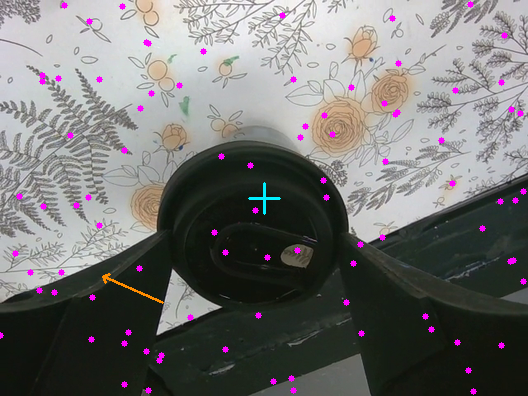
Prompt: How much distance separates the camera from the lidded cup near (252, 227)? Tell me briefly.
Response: Approximately 13.7 centimetres.

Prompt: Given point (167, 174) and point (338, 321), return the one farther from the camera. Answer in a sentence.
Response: Point (338, 321), it's more distant.

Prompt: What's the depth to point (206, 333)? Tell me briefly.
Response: Around 31.5 centimetres.

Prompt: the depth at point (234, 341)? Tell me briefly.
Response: About 32.2 centimetres from the camera.

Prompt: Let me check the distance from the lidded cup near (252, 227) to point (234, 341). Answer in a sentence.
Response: I'd say 22.7 centimetres.

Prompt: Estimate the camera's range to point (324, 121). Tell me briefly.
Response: 22.9 centimetres from the camera.

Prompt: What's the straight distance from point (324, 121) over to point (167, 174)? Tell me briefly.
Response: Looks like 12.0 centimetres.

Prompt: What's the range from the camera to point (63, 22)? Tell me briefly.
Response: 18.8 centimetres, roughly.

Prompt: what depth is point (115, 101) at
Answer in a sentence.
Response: It's roughly 21.1 centimetres from the lens.

